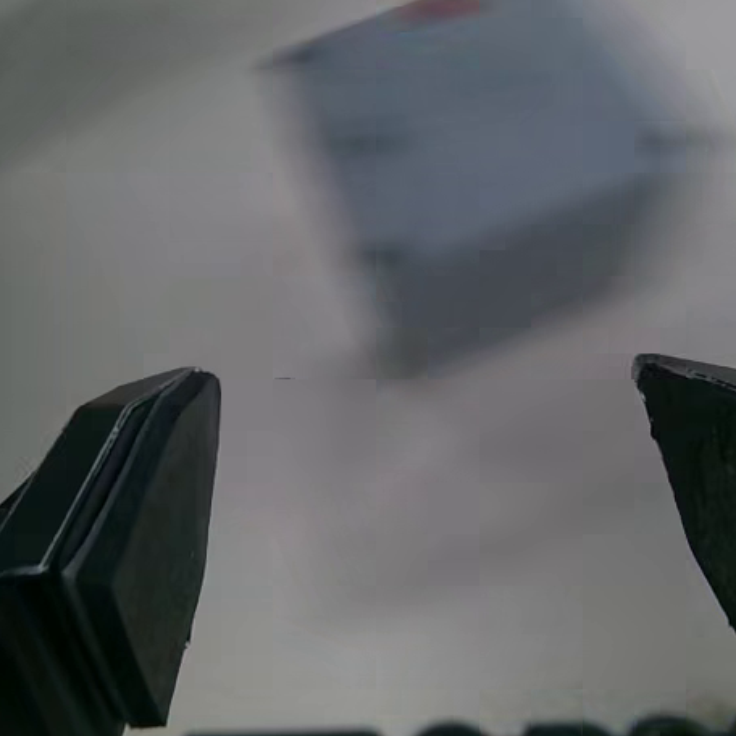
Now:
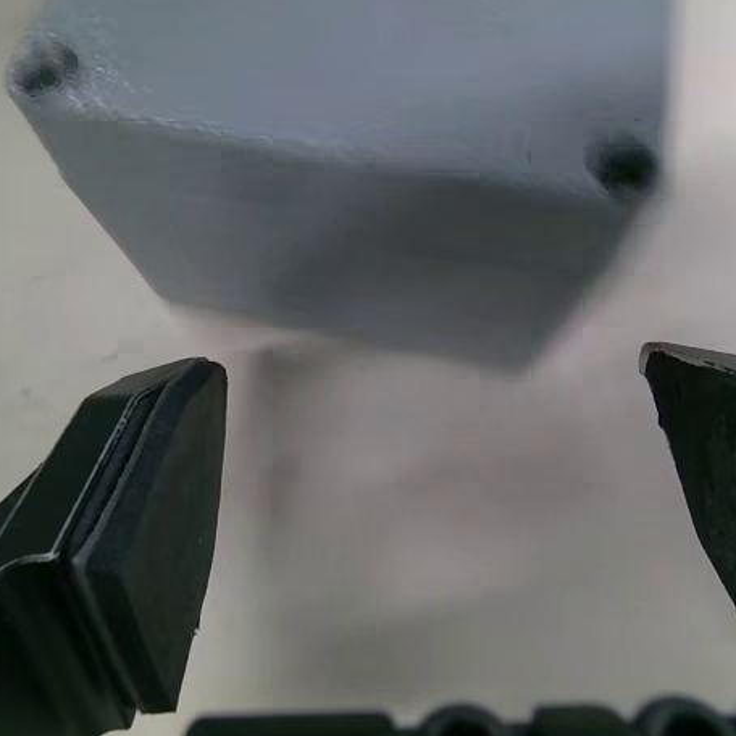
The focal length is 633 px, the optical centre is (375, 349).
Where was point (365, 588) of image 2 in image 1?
[472, 511]
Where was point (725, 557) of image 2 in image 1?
on the gripper
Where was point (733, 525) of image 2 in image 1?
on the gripper
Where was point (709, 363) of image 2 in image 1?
on the gripper
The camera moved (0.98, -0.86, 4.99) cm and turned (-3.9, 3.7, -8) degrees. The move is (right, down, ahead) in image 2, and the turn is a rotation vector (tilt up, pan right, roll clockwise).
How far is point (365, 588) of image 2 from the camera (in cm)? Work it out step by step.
Match in image 1: (472, 511)
Lens distortion: small
Without the rotation = (472, 511) rotated by (3.9, -3.7, 8) degrees = (410, 474)
Parallax in y = 474 - 588 = -114 px
Pixels from centre = 474 - 349 = 125 px
Depth = (focal length · move down - pixels from centre · move ahead) / parallax = (633 · (-0.86) - 125 · 4.99) / (-114) = (-544.38 - 623.75) / (-114) = -1168.13 / (-114) = 10.2 cm
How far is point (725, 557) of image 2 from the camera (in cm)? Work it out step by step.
Match in image 1: it moves with the camera, so can't triangulate
Estimated depth ≈ 7.9 cm
